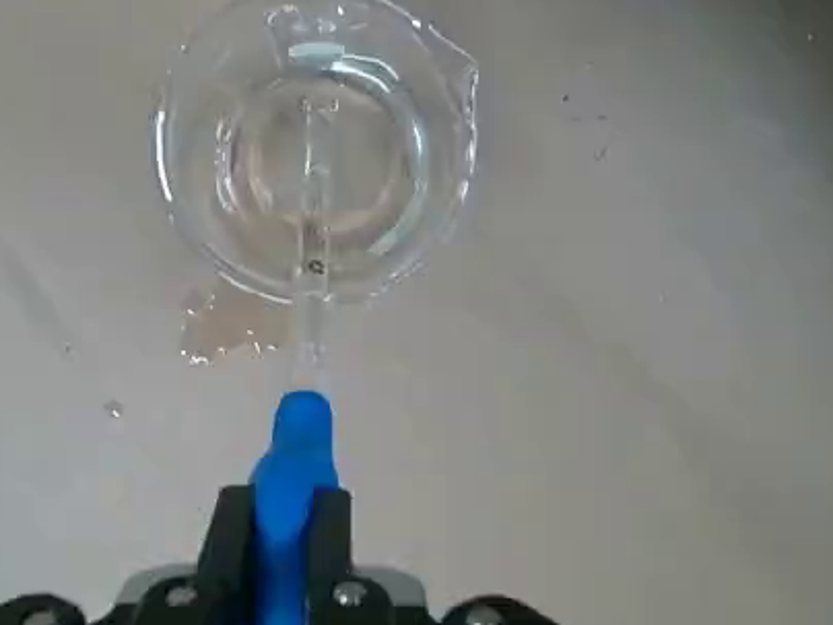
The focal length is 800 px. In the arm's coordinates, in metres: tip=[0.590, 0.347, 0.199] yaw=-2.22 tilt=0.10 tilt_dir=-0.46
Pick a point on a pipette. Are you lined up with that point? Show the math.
Pipette: pixel (291, 458)
Going straight down, the gripper lands at: (323, 367)
Gap right in the picture: about 0.001 m
Gap up in the picture: about 0.013 m (measured parallel to the ground, though from here the point appears below the landing spot)
Picture right, in the arm's axes = (cos(yaw), sin(yaw)) = (cos(-2.22), sin(-2.22)) = (-0.605, -0.797)
Picture up, in the arm's axes = (-sin(yaw), cos(yaw)) = (0.797, -0.605)
Move = gap right * picture right + gap up * picture up = 0.001 * (-0.605, -0.797) + 0.013 * (0.797, -0.605) = (0.010, -0.009) m
Goal = tip + move = (0.590, 0.347) + (0.010, -0.009) = (0.600, 0.338) m
Length of the move = sqrt(0.010^2 + (-0.009)^2) = 0.013 m
Lined up (within 0.02 m)? 0.013 < 0.02, so yes
